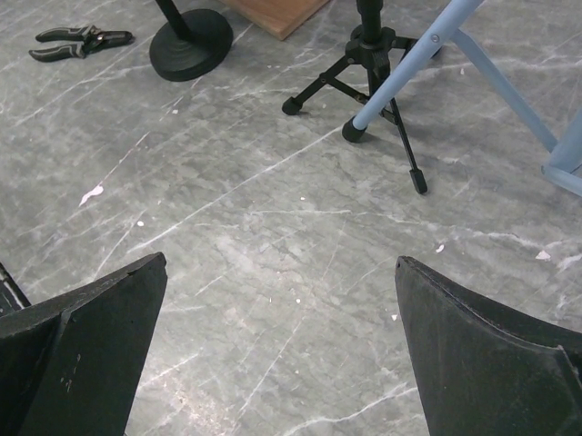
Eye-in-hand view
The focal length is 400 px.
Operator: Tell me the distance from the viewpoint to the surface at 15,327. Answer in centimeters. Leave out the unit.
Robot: 7.9
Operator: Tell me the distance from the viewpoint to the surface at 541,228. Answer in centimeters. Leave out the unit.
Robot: 30.8
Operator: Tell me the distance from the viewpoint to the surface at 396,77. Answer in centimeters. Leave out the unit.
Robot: 28.1
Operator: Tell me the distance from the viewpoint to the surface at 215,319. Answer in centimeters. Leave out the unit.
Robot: 34.6
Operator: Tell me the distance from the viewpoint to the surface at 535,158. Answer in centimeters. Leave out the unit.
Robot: 33.3
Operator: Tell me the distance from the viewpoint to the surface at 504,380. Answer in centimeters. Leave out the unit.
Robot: 7.3
